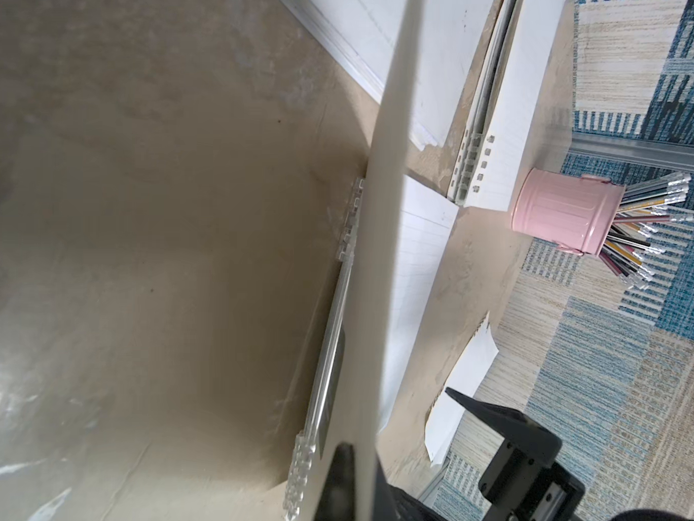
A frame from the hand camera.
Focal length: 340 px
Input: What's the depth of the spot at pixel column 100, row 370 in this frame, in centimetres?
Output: 11.3cm
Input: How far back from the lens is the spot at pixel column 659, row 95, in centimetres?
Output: 52.8cm
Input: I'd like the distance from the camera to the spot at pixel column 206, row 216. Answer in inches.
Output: 4.9in
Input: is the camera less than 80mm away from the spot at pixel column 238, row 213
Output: no
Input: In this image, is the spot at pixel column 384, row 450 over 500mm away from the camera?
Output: no
